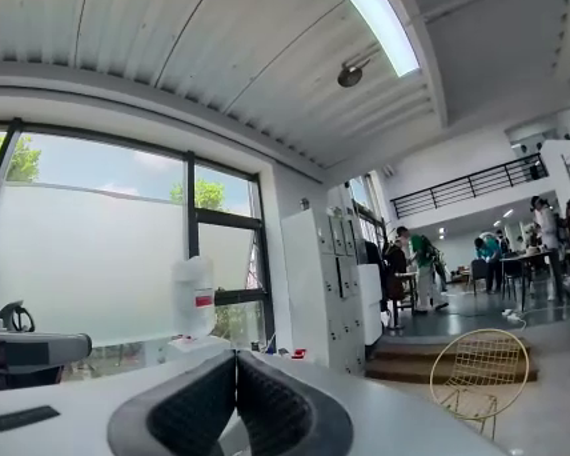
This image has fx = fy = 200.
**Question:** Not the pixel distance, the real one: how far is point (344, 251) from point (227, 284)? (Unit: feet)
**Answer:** Straight line: 4.4 feet.

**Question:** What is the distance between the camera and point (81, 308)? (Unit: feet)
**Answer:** I'd estimate 3.0 feet.

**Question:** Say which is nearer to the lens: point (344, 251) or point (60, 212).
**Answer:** Point (60, 212) is in front.

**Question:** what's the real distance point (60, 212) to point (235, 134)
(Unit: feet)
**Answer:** They're about 5.8 feet apart.

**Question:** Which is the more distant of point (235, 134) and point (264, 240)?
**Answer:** It would be point (264, 240).

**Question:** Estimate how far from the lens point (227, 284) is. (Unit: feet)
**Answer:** Maybe 6.4 feet.

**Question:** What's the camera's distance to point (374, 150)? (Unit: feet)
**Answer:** Point (374, 150) sits about 9.1 feet away.

